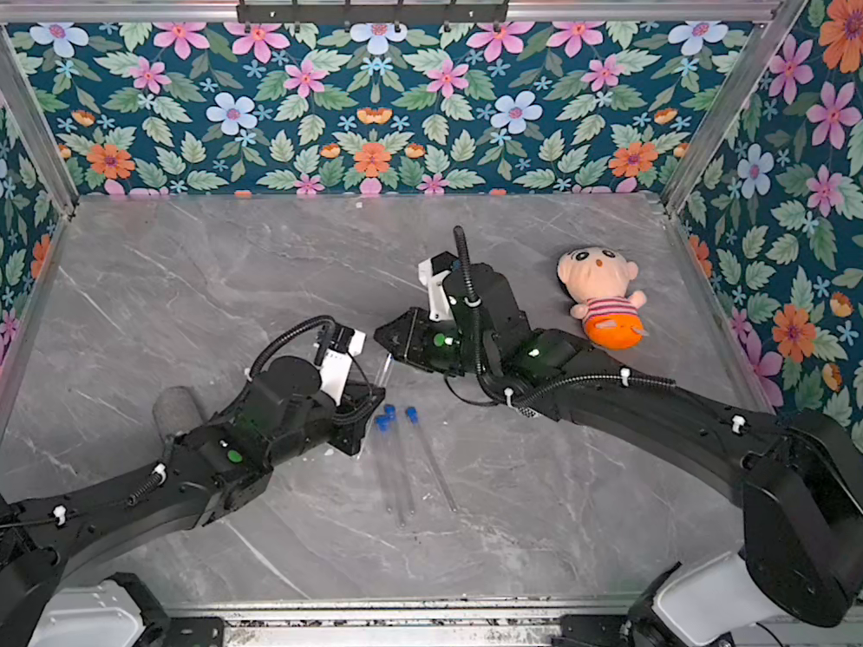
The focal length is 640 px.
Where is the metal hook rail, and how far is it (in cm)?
(294, 13), 93.9 cm
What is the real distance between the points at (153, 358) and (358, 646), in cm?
50.8
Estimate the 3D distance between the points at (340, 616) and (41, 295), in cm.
74.7
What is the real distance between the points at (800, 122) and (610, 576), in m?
0.703
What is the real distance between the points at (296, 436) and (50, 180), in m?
0.791
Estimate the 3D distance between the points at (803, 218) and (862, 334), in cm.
18.4
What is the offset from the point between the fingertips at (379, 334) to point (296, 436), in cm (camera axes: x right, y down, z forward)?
-10.0, 9.1, -16.0
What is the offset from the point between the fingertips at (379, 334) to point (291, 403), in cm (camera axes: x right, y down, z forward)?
-10.1, 4.2, -21.6
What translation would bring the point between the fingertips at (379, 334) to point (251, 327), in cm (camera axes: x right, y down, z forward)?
-19.8, 1.3, 20.4
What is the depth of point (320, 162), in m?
1.201
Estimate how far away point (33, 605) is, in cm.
42.3
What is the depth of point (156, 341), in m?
1.034
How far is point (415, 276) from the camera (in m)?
1.111
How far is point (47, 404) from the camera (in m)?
0.966
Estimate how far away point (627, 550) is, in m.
0.830
